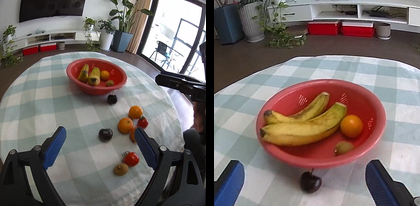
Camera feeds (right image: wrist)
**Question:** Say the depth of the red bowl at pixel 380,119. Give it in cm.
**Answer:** 26.5 cm

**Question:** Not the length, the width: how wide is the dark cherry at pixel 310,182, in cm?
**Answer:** 3.0 cm

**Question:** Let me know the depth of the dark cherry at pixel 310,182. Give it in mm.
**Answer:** 242 mm

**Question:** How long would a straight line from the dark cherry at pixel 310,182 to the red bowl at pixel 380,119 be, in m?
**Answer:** 0.130 m

